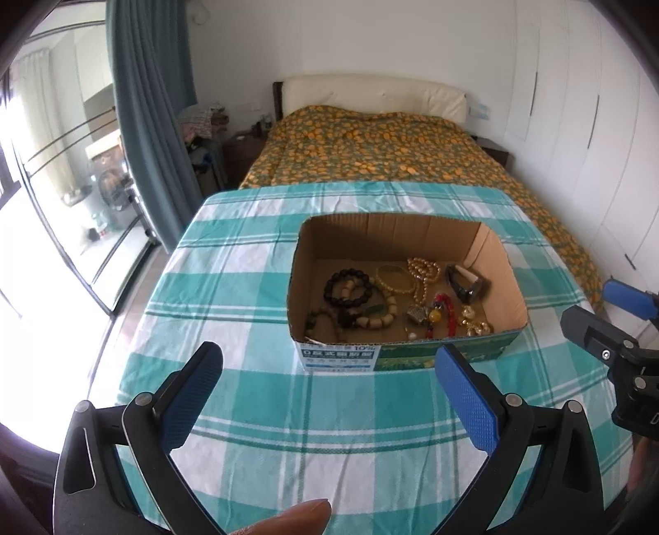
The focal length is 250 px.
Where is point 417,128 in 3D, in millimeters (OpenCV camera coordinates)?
(723, -1155, 1703)

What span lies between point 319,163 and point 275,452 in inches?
57.88

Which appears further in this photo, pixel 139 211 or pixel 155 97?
pixel 139 211

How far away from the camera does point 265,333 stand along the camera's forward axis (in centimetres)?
33.7

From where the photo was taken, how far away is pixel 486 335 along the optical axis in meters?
0.228

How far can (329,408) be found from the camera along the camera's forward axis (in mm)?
264

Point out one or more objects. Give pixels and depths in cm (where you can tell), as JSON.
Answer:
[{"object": "yellow bangle", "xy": [396, 280]}, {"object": "dark watch", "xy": [466, 284], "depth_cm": 35.6}, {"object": "dark bead bracelet", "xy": [348, 288]}, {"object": "open cardboard box", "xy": [305, 247], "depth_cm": 35.9}, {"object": "pearl necklace", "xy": [422, 274]}, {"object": "teal checked cloth", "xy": [255, 264], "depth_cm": 43.2}]

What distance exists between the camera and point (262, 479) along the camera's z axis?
203 millimetres

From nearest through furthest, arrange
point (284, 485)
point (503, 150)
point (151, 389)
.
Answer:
point (284, 485)
point (151, 389)
point (503, 150)

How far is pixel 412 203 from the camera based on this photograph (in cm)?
55.1

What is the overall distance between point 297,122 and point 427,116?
43.72 inches

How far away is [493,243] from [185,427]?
0.411 m

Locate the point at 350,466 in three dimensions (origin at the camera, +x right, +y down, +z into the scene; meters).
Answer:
(0.025, 0.208, 0.215)

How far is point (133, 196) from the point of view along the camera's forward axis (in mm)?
1322

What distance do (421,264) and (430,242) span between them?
0.131ft

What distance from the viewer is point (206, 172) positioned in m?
1.828

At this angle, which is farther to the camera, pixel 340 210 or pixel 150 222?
pixel 150 222

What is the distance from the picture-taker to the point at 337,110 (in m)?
1.710
